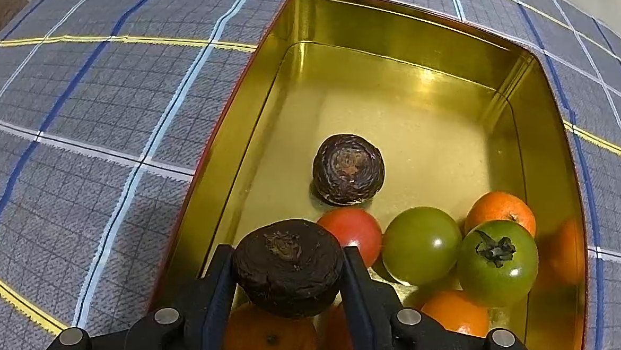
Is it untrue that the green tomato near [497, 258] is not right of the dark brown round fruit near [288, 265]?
yes
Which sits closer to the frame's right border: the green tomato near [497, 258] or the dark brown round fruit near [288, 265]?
the green tomato
